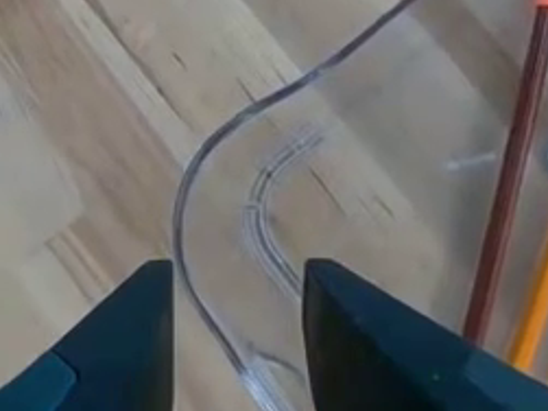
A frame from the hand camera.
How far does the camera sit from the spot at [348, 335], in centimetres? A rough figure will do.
9 cm
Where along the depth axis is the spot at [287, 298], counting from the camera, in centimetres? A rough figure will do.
27 cm
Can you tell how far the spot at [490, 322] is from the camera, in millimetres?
272 mm
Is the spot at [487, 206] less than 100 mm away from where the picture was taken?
nope
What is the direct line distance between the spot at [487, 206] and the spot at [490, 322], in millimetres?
42 mm
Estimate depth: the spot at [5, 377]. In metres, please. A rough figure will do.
0.27 m
